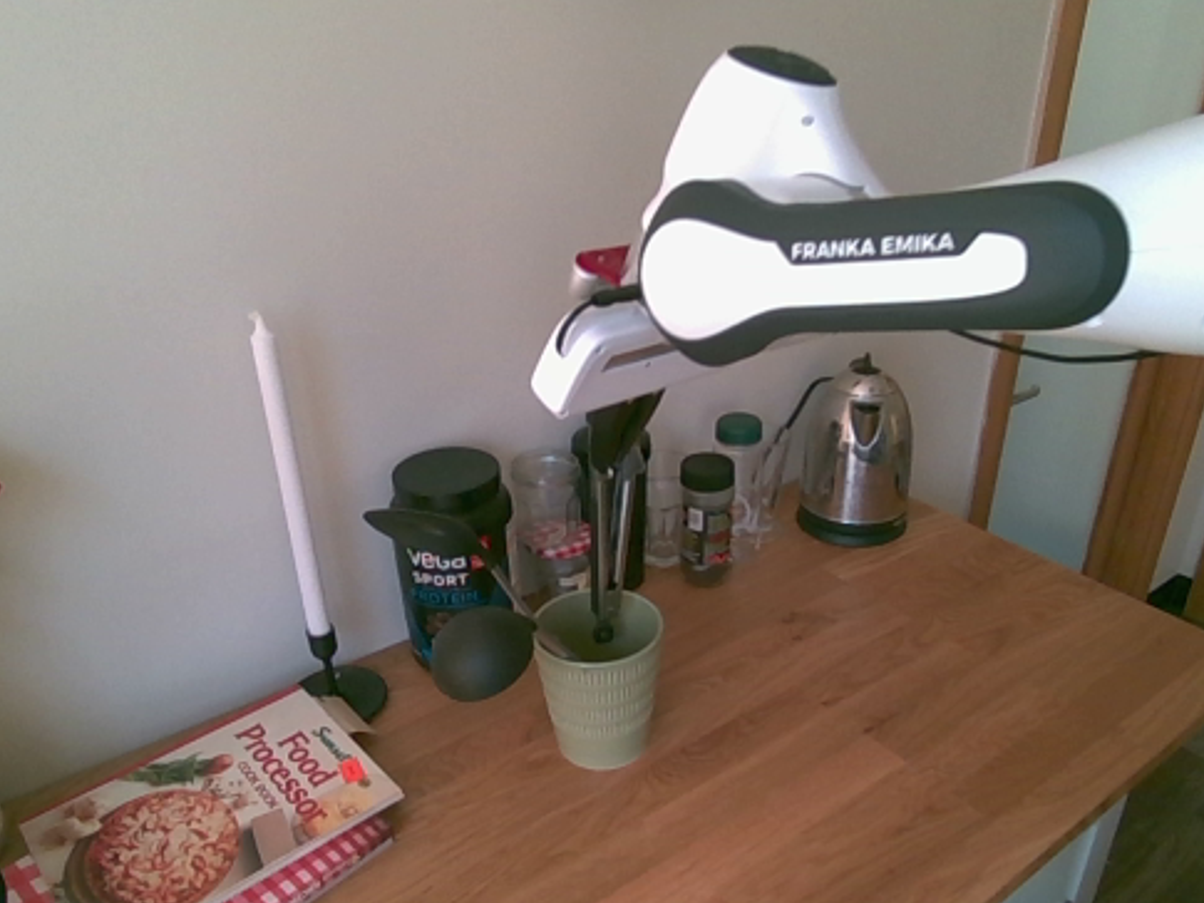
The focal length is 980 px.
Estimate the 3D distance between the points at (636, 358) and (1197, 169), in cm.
37.5
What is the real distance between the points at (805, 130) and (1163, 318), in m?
0.241
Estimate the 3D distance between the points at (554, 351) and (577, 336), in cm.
2.4
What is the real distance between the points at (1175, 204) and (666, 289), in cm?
24.1
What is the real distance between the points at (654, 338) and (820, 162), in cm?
17.0
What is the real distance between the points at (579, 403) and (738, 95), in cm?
22.4
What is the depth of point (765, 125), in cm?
57.4
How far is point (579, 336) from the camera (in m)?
0.656
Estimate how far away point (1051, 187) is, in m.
0.419
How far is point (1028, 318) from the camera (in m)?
0.434
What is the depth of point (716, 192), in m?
0.514
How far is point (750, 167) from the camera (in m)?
0.590
